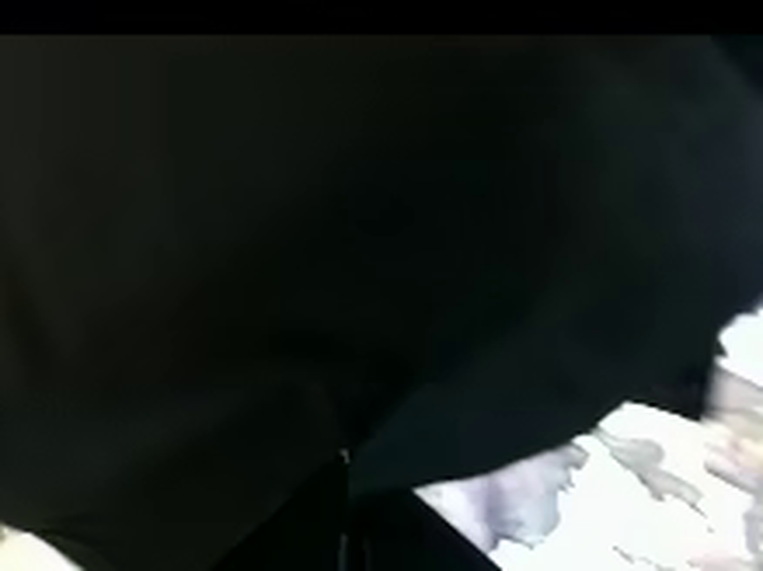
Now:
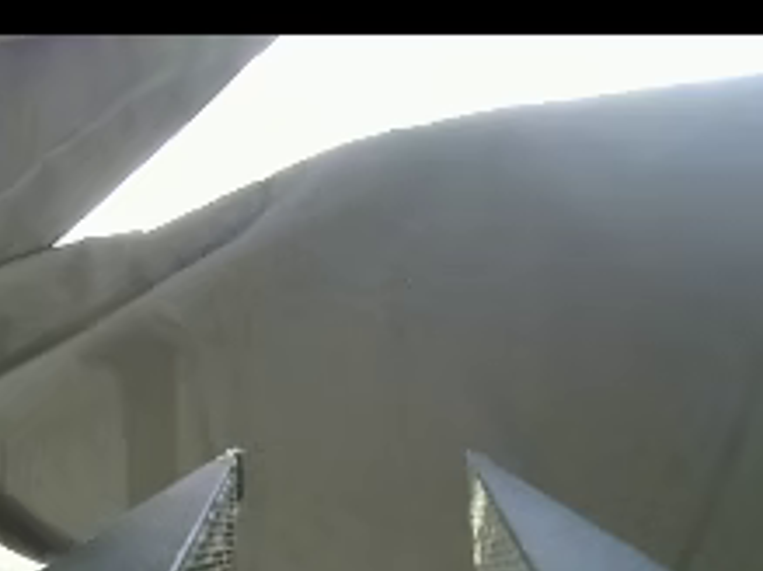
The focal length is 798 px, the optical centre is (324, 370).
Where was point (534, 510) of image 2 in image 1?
on the gripper
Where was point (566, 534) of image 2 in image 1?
on the gripper
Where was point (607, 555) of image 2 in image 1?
on the gripper
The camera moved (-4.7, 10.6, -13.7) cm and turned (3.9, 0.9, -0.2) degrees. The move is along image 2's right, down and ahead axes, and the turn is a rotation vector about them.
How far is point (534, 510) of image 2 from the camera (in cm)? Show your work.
In image 1: it moves with the camera, so can't triangulate
Depth by eye ~ 16.2 cm
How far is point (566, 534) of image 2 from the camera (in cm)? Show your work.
In image 1: it moves with the camera, so can't triangulate
Depth by eye ~ 15.0 cm
